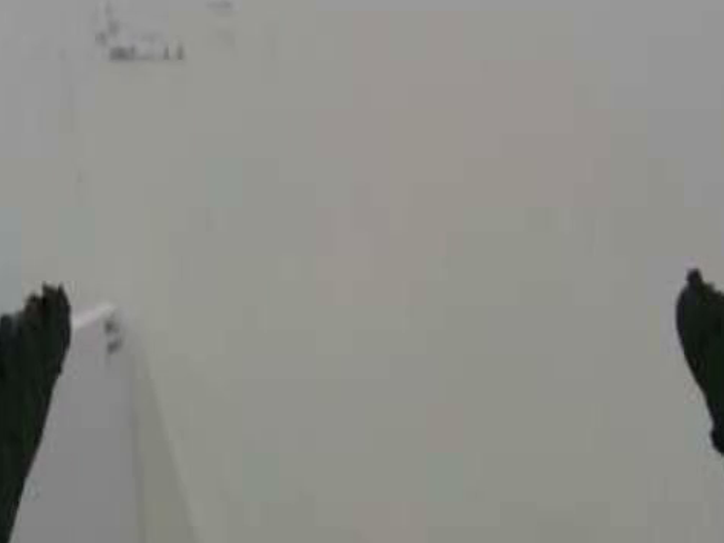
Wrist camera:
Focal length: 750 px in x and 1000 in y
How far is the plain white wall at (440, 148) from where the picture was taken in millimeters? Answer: 756
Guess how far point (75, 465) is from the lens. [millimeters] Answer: 876
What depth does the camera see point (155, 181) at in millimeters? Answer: 907
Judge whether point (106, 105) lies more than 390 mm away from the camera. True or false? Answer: true
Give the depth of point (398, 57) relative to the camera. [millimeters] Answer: 758
